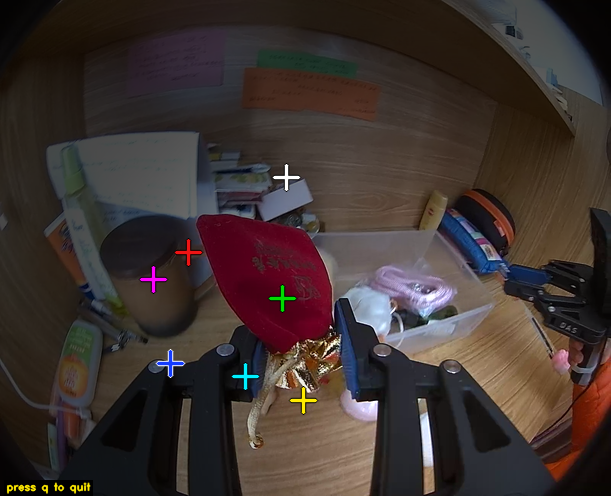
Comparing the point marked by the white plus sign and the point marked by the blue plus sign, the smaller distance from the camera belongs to the point marked by the blue plus sign.
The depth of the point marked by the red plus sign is 8.7 inches.
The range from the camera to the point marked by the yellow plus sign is 7.8 inches.
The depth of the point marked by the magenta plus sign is 6.9 inches.
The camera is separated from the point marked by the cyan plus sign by 2.7 inches.
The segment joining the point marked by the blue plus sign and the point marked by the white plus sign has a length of 12.3 inches.
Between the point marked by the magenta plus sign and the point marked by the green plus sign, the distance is 6.1 inches.
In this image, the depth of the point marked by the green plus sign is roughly 3.5 inches.
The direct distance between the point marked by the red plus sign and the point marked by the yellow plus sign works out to 7.5 inches.
